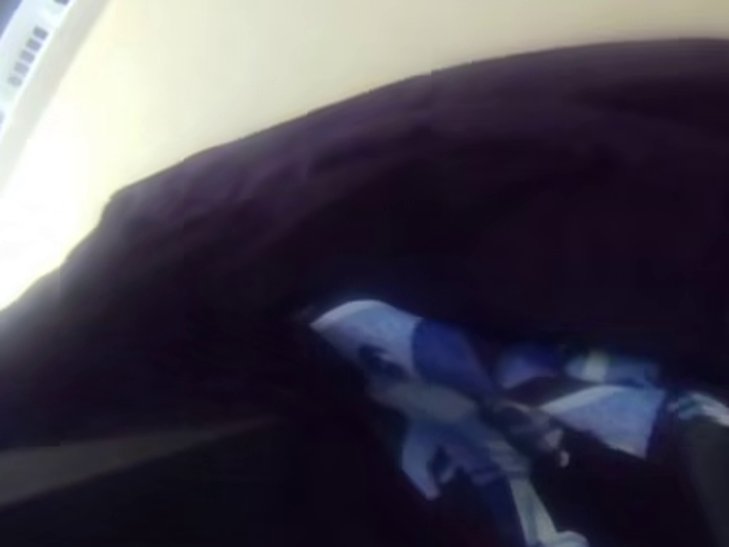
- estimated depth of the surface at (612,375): 0.190 metres
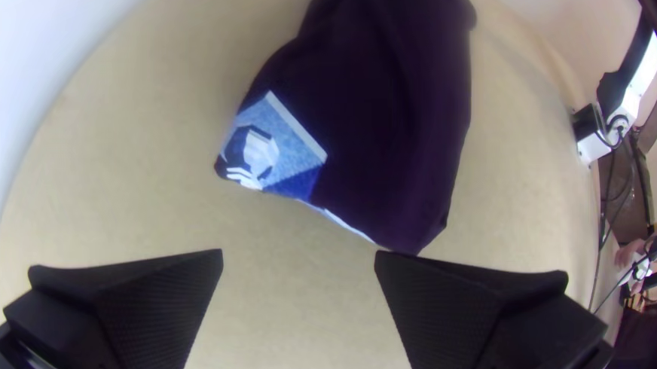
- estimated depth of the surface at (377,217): 0.159 metres
